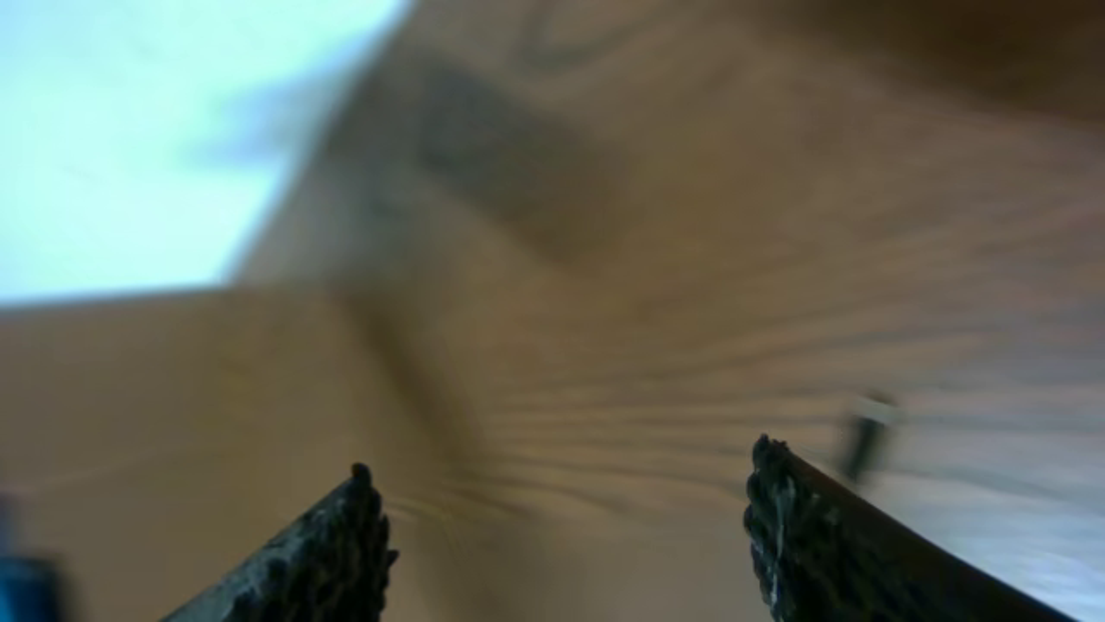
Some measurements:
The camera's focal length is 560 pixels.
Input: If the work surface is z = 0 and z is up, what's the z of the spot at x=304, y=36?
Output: Approx. 5.9 centimetres.
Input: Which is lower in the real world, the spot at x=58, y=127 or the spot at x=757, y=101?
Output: The spot at x=757, y=101.
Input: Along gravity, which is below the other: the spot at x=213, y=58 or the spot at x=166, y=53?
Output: The spot at x=213, y=58.
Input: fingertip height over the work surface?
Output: Approx. 15.5 centimetres.
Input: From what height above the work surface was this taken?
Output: Approx. 21.5 centimetres.
